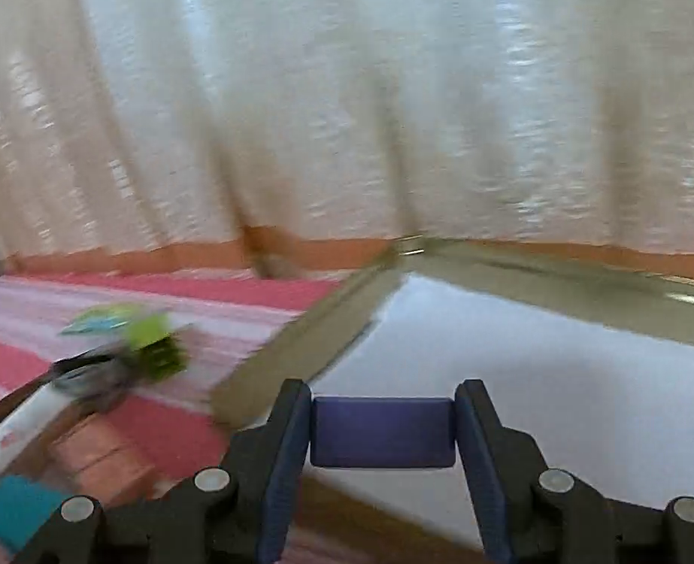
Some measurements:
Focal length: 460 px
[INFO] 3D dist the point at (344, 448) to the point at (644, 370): 21 centimetres
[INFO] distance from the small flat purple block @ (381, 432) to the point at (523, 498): 4 centimetres
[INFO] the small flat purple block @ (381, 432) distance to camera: 11 centimetres
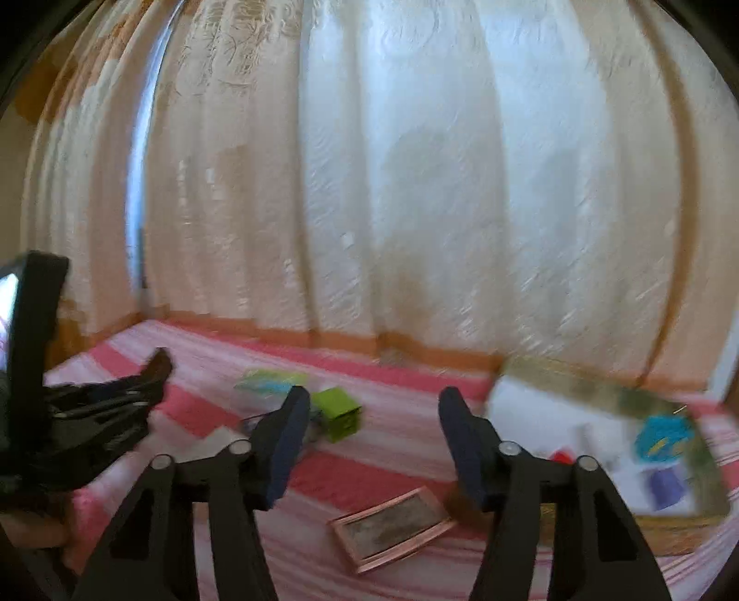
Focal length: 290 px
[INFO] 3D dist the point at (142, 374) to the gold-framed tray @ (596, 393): 47 centimetres
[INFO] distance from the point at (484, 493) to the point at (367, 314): 29 centimetres
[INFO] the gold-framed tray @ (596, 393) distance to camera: 25 centimetres
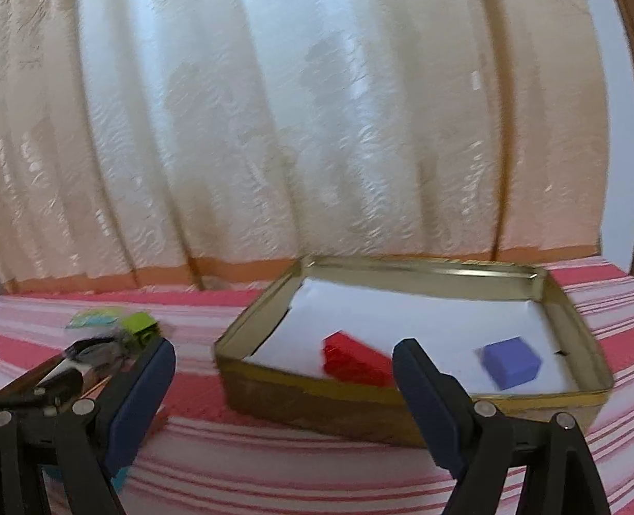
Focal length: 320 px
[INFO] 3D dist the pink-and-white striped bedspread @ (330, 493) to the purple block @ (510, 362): 16 centimetres
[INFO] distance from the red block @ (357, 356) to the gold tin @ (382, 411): 5 centimetres
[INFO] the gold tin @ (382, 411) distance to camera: 17 centimetres
